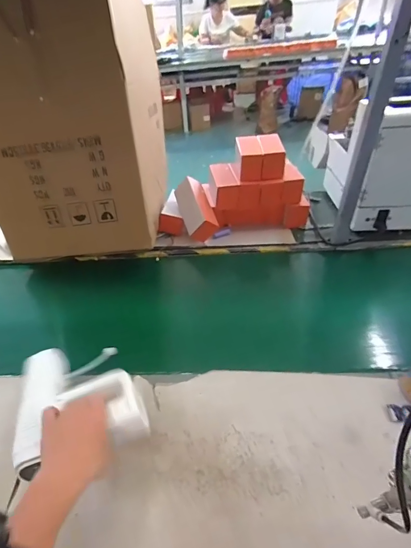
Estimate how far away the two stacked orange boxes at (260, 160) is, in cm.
93.4
